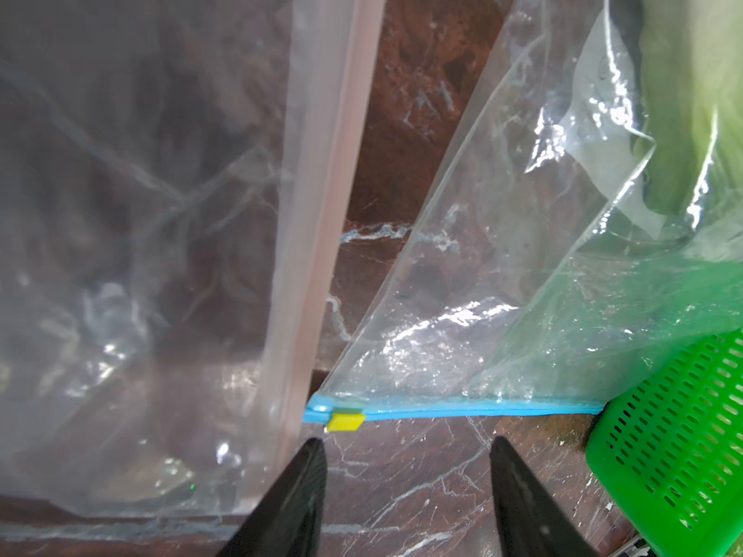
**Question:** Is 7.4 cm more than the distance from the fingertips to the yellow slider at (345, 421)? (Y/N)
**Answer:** Y

